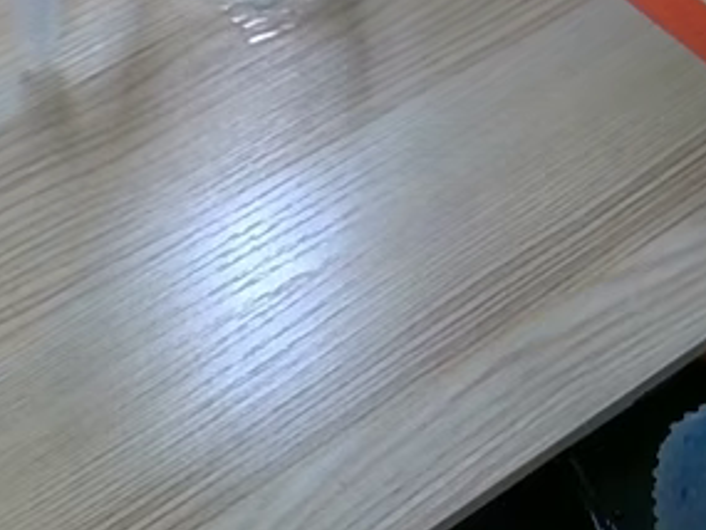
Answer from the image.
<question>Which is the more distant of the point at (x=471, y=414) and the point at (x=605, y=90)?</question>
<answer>The point at (x=605, y=90)</answer>
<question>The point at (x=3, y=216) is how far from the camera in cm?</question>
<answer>~32 cm</answer>
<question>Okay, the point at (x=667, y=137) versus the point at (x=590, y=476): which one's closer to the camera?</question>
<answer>The point at (x=667, y=137)</answer>
